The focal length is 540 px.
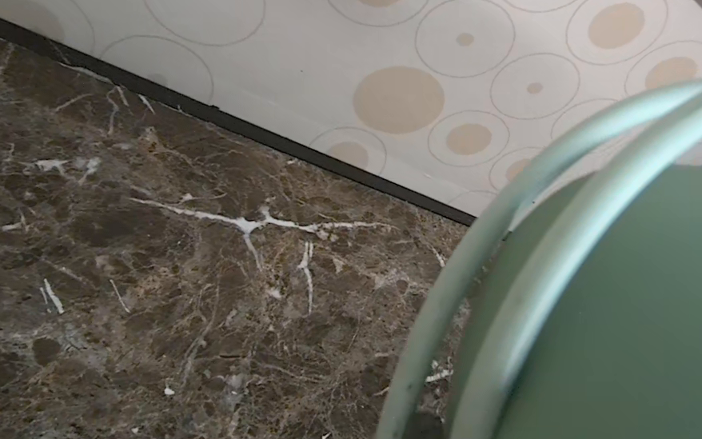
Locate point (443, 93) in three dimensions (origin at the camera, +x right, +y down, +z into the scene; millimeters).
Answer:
(107, -134, 589)

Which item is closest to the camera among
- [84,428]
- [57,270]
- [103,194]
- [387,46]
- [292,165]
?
[84,428]

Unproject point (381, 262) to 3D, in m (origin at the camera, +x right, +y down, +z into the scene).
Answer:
(0.040, 0.043, 0.623)

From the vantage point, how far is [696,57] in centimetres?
51.9

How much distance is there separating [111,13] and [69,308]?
244 millimetres

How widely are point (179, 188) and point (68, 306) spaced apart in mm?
126

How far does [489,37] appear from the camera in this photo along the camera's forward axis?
0.52 meters

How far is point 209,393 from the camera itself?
0.47 m

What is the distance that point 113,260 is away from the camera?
47.2cm

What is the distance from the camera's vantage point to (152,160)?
52.1 cm

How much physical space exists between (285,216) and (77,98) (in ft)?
0.67

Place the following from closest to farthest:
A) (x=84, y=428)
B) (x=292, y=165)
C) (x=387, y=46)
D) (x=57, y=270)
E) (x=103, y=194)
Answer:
(x=84, y=428) < (x=57, y=270) < (x=103, y=194) < (x=387, y=46) < (x=292, y=165)

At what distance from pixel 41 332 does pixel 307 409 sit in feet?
0.68

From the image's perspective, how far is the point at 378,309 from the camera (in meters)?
0.59

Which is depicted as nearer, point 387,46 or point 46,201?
point 46,201

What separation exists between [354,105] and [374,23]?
11.5cm

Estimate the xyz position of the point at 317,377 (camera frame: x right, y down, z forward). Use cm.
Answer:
(-2.3, 13.0, 52.8)

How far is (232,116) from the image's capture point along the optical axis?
61.1 cm

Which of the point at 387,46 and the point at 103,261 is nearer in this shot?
the point at 103,261

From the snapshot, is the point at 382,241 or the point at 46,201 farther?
the point at 382,241

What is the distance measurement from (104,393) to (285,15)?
319 millimetres

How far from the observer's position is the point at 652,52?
1.699 ft

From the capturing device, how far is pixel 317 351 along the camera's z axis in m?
0.54
